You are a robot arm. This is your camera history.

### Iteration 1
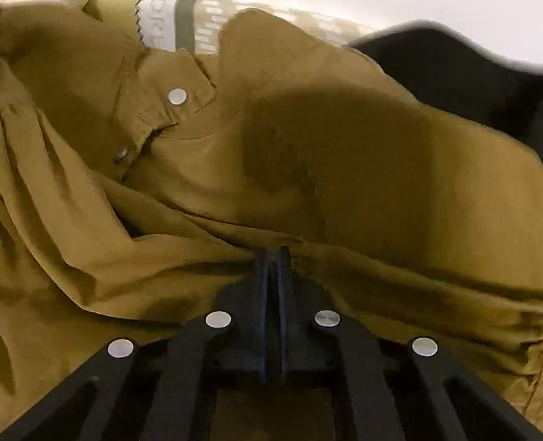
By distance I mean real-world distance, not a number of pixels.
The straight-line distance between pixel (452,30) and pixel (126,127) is 248 mm.
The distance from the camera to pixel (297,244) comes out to 126 mm.

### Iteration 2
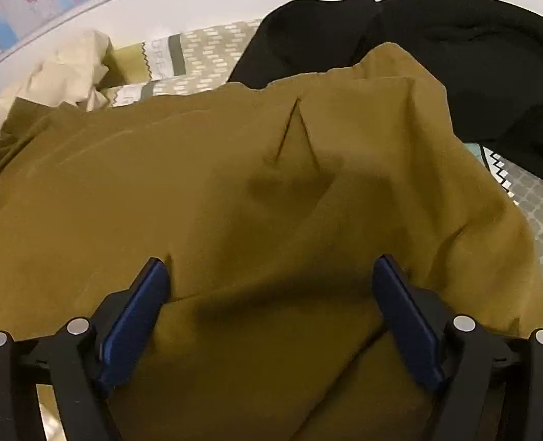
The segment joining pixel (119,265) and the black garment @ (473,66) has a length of 302 mm.
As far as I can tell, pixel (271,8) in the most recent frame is 369 mm from the camera.
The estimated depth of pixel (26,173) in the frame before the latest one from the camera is 107 mm.
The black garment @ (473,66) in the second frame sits 212 mm from the camera.
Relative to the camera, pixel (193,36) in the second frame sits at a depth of 408 mm.
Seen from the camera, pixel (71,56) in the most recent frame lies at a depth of 371 mm.
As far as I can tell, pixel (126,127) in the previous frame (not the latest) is 174 mm from the camera.
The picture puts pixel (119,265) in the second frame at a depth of 131 mm.
